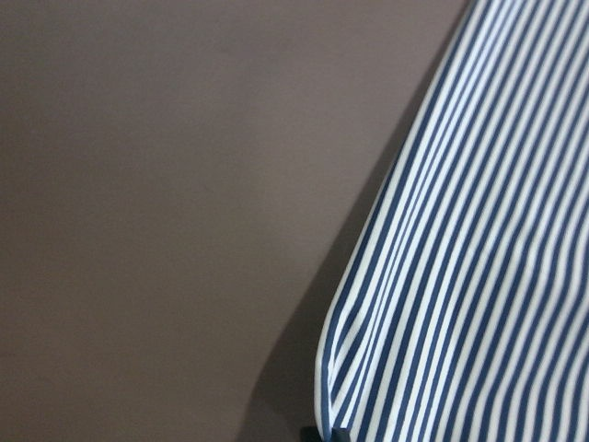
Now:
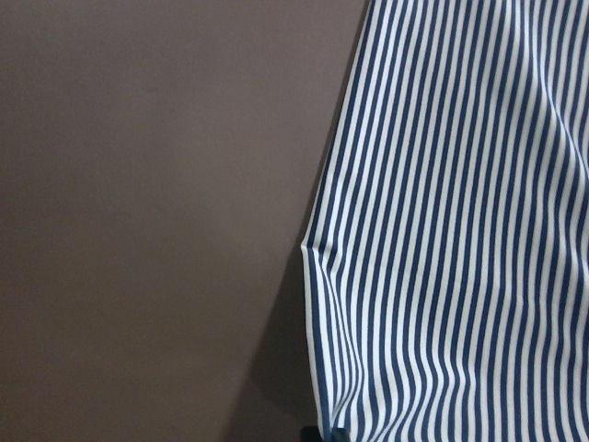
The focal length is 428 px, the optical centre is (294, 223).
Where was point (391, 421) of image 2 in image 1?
out of view
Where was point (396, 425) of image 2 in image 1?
out of view
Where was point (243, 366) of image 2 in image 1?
[260, 387]
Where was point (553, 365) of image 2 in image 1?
out of view
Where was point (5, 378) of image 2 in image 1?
out of view
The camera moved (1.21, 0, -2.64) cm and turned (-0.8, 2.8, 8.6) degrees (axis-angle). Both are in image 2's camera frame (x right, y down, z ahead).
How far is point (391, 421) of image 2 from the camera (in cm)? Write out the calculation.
Match in image 1: out of view, so can't triangulate
Depth: about 20.5 cm
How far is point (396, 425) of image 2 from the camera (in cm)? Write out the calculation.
Match in image 1: out of view, so can't triangulate
Depth: about 20.5 cm
